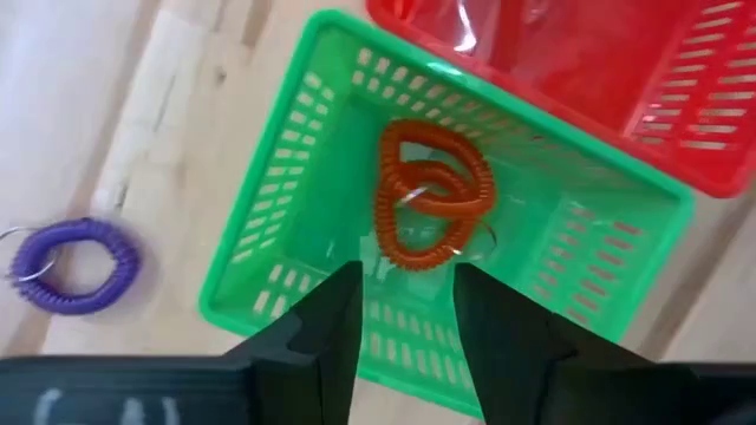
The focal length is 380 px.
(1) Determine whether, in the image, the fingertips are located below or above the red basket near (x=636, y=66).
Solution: In the image, the fingertips are below the red basket near (x=636, y=66).
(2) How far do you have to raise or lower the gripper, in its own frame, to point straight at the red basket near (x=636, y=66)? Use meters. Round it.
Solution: The gripper's vertical error to the red basket near (x=636, y=66), expressed in its own frame, is 0.06 meters up.
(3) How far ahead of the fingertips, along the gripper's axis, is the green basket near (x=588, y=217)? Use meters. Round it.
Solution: About 0.07 meters.
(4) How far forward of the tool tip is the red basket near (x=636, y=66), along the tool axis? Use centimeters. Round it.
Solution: The red basket near (x=636, y=66): 10 centimeters.
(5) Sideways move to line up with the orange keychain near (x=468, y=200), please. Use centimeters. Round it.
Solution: 3 centimeters right to line up with the orange keychain near (x=468, y=200).
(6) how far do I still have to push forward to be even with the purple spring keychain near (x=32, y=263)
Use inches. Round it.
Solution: Close to 2 inches.
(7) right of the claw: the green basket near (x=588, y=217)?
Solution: Yes.
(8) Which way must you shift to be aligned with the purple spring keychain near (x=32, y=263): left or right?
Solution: Left, I think.
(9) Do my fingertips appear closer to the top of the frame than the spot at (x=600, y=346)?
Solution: Yes.
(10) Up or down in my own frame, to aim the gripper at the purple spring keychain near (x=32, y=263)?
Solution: In the tool frame, pointing straight at the purple spring keychain near (x=32, y=263) requires the gripper to move down.
